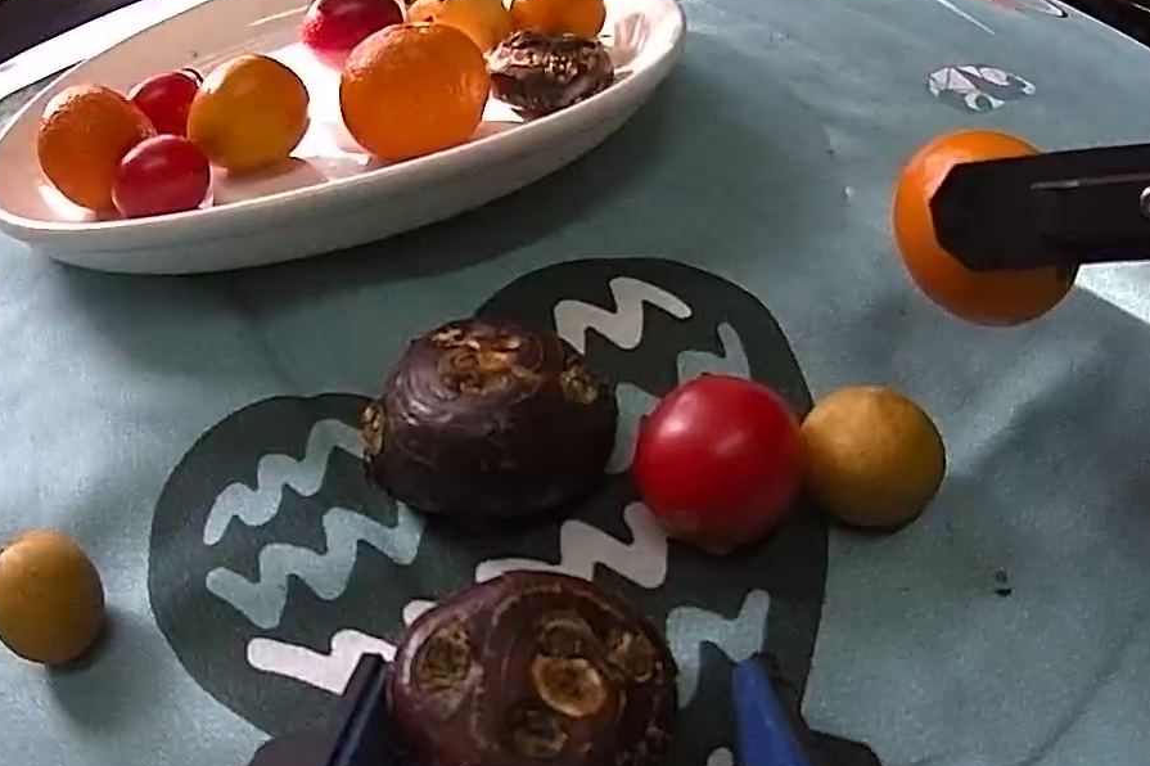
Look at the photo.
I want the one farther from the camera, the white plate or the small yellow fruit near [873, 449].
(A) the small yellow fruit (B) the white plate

B

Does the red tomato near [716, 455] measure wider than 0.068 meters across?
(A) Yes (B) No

B

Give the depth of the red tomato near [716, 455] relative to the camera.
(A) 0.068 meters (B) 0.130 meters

B

